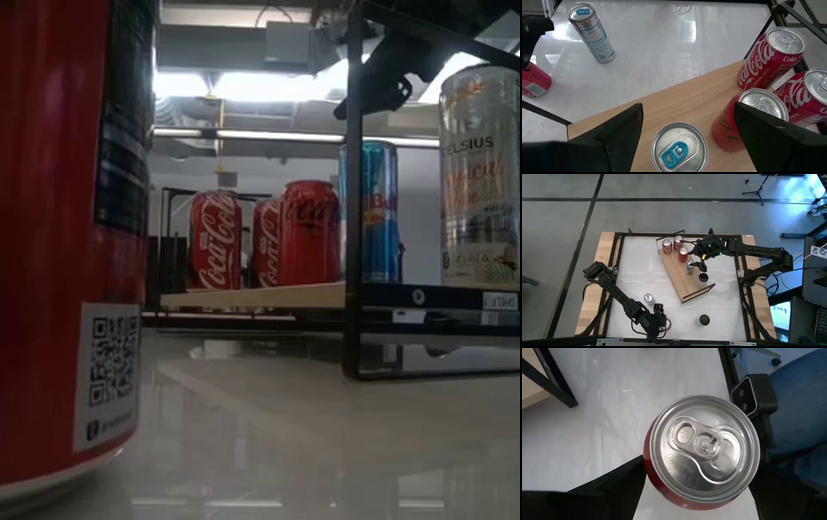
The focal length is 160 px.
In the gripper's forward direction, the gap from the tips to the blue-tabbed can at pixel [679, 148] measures 17mm.
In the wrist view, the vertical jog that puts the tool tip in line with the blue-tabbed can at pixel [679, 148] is 48mm down.
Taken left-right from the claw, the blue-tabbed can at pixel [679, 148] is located 5mm to the left.
